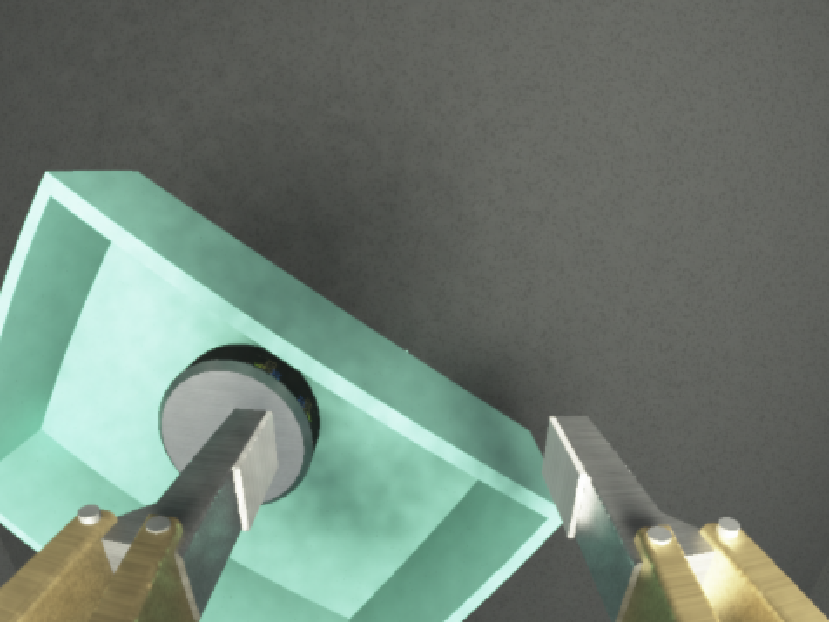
Compared with the jaws, is the can seen at (242, 387) on the left or the right?
=> left
Give the horizontal offset in the image from the fingertips to the bin seen at (364, 493). No need to be exact.
=> 0.03 m to the left
Work out where to send the fingers, relative to themselves, to reach pixel (460, 96). No need to be exact.
=> 0.02 m to the right / 0.11 m up / 0.14 m forward
so is pixel (793, 431) left of the tool tip or what
=> no
